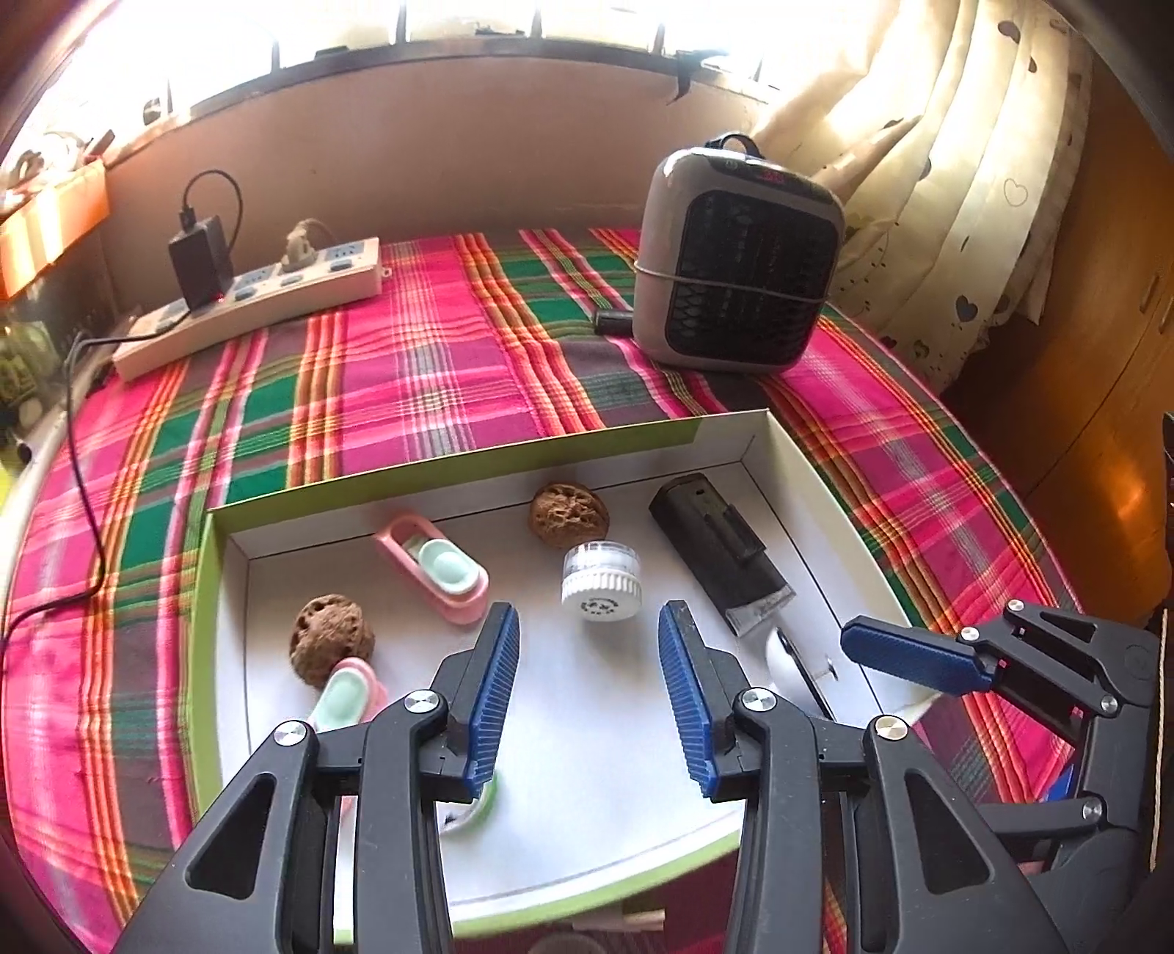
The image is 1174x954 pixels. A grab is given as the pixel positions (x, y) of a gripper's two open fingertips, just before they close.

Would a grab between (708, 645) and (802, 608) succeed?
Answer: Yes

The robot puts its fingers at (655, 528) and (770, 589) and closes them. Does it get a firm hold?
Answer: No

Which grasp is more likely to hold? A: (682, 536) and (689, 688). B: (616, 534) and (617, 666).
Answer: B

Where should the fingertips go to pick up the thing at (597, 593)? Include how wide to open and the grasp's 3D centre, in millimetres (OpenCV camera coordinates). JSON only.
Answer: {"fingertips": [[592, 530], [597, 669]], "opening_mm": 56, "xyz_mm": [3, 34, 159]}

